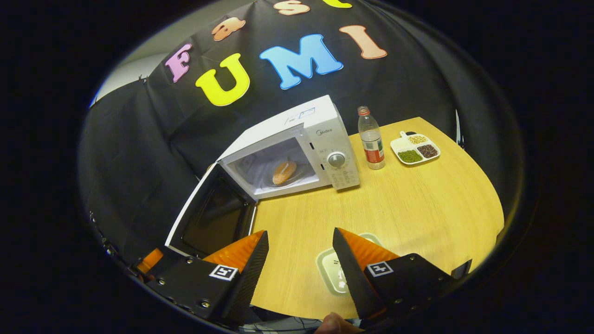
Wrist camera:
Identify whichever of the food at (284, 171) and the door at (211, 218) lies farther from the camera. Use a full sentence.

Measured from the camera, the farther of the food at (284, 171) and the door at (211, 218) is the food.

How far does the camera sit from the pale empty tray at (332, 271) in cm? Use a full sentence.

The pale empty tray at (332, 271) has a depth from the camera of 25.2 cm.

Relative to the table at (417, 204), how far back does the plastic bottle at (371, 139) sit in cm? Use a full sentence.

The depth offset of the plastic bottle at (371, 139) relative to the table at (417, 204) is 10.0 cm.

